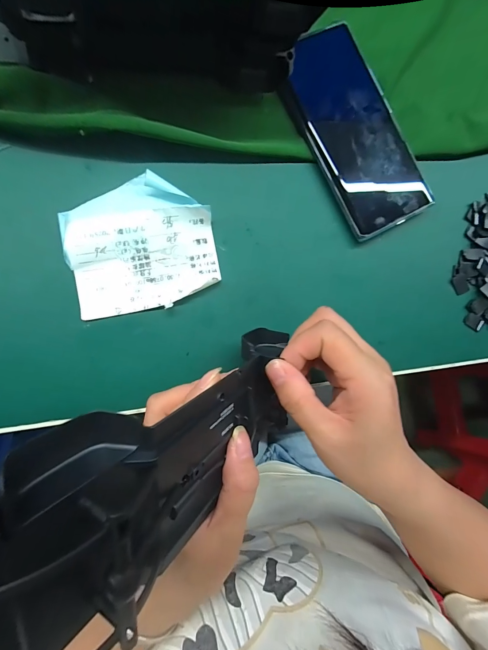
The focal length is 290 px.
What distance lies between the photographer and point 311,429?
0.507 ft

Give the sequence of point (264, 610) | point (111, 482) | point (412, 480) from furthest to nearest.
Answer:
point (264, 610) → point (412, 480) → point (111, 482)

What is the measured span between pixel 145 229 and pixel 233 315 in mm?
86

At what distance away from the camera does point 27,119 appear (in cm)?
18.4

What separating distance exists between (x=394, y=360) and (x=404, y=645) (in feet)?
0.551

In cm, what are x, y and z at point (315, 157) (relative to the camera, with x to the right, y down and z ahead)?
(5.4, -12.7, 21.9)

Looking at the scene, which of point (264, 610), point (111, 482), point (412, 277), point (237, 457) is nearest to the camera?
point (111, 482)

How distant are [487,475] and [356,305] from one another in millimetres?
954

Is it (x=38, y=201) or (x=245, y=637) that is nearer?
(x=245, y=637)

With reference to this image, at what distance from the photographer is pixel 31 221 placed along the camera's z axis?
0.207 m

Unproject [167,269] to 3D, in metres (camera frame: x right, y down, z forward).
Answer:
(-0.055, -0.040, 0.210)

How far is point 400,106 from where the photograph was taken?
0.784 feet

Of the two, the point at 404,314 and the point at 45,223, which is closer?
the point at 45,223

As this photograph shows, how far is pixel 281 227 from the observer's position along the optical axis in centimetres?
22.5

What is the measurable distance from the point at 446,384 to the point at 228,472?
0.995 m

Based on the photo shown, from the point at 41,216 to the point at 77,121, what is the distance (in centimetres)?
6.8

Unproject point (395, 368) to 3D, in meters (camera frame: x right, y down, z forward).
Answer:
(0.120, 0.034, 0.231)

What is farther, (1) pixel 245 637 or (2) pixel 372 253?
(2) pixel 372 253

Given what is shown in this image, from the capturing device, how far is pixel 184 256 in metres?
0.212

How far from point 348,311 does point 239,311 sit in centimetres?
8.8

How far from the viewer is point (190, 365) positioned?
0.686ft

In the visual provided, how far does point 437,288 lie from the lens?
24.1 centimetres

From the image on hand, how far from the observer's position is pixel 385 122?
0.752 ft
